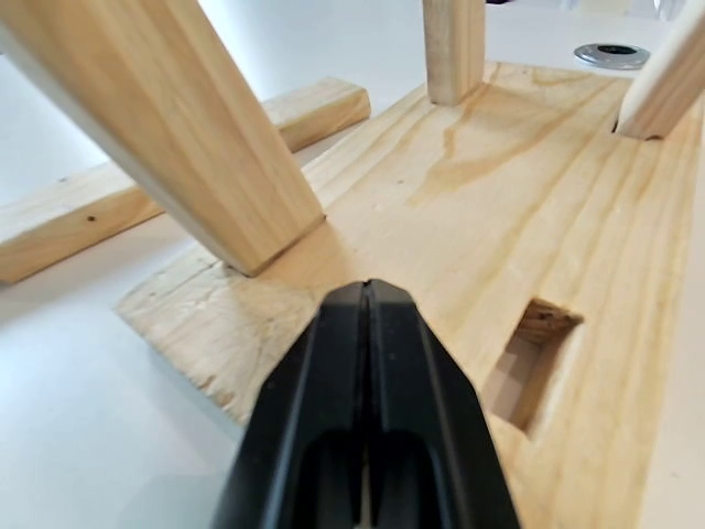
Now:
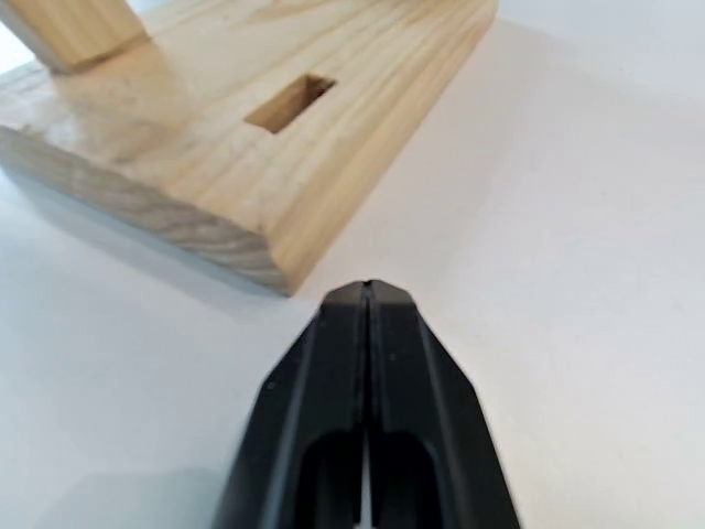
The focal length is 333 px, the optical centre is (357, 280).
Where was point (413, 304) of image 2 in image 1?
on the gripper
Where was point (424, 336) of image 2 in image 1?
on the gripper
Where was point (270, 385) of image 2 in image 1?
on the gripper
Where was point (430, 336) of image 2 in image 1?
on the gripper
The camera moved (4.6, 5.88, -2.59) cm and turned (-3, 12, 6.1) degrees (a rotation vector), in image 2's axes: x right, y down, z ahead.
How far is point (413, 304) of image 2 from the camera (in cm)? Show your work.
Same point in image 1: it moves with the camera, so can't triangulate
Depth ≈ 8.7 cm
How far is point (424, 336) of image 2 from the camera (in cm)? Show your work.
Same point in image 1: it moves with the camera, so can't triangulate
Depth ≈ 7.4 cm
